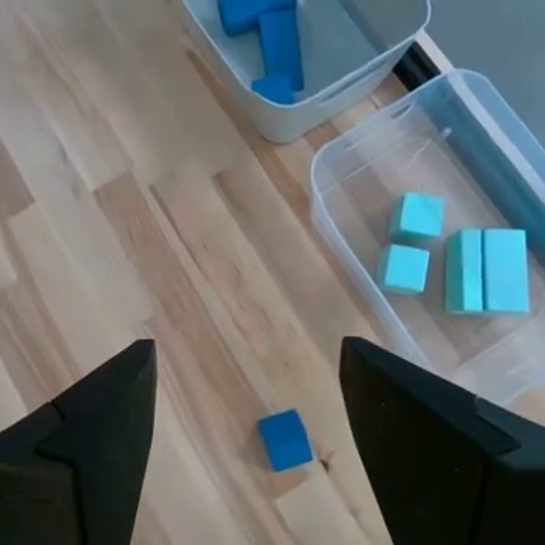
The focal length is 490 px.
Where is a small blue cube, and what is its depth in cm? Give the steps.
Location: (418, 212)
Edges: (393, 214), (443, 219)
Size in the image = sqrt((443 - 393)^2 + (219 - 214)^2) = 50 px
Physical size ≈ 3.6 cm
Distance from the camera = focal length * physical size / size in the image = 490 * 3.6 / 50 = 35.3 cm
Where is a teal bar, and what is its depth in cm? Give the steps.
Location: (506, 241)
Edges: (506, 229), (506, 312)
Size in the image = 312 - 229 = 83 px
Physical size ≈ 6.1 cm
Distance from the camera = focal length * physical size / size in the image = 490 * 6.1 / 83 = 36.0 cm
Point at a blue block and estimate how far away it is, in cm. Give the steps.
Location: (280, 426)
Edges: (276, 413), (294, 467)
Size in the image = sqrt((294 - 276)^2 + (467 - 413)^2) = 57 px
Physical size ≈ 4.1 cm
Distance from the camera = focal length * physical size / size in the image = 490 * 4.1 / 57 = 35.2 cm
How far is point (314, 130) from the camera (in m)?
0.422
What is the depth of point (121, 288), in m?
0.406
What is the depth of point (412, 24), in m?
0.361
